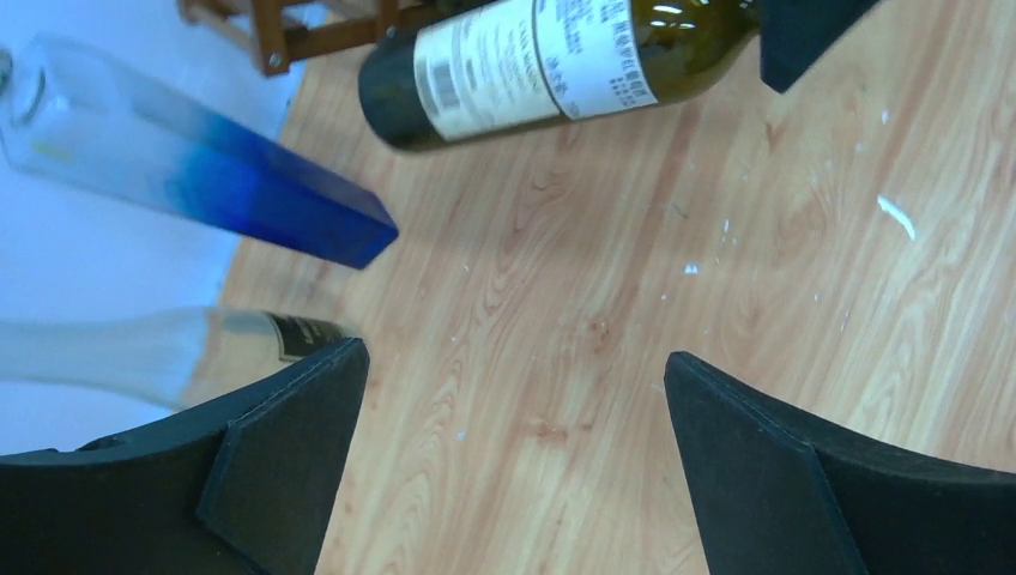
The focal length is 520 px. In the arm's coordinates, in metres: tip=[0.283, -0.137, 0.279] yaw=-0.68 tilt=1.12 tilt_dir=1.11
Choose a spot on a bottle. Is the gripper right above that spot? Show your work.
Bottle: pixel (527, 65)
Where the gripper would land: (665, 384)
Offset right in the image ≈ -0.025 m
Offset up in the image ≈ 0.142 m
Image right, in the arm's axes = (cos(yaw), sin(yaw)) = (cos(-0.68), sin(-0.68)) = (0.778, -0.629)
Image up, in the arm's axes = (-sin(yaw), cos(yaw)) = (0.629, 0.778)
Move = offset right × image right + offset up × image up = -0.025 × (0.778, -0.629) + 0.142 × (0.629, 0.778) = (0.070, 0.126) m
Target = tip + move = (0.283, -0.137) + (0.070, 0.126) = (0.353, -0.011) m
Distance to move = √(0.070² + 0.126²) = 0.144 m
Lined up (within 0.02 m)? 0.144 ≥ 0.02, so no
